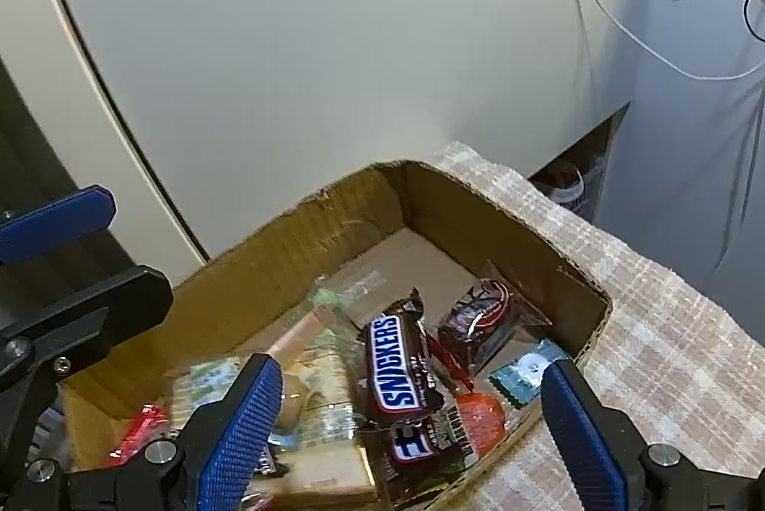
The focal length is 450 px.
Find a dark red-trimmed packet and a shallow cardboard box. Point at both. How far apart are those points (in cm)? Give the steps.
Dark red-trimmed packet: pixel (403, 390), depth ≈ 18.6 cm
Shallow cardboard box: pixel (411, 224), depth ≈ 31.0 cm
Gap across the image ≈ 7.8 cm
Depth gap = 31.0 - 18.6 = 12.4 cm
Total distance = √(gap across the image² + depth gap²) = √(7.8² + 12.4²) = 14.6 cm
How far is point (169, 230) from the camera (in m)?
0.250
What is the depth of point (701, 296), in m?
0.245
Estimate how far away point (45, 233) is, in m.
0.128
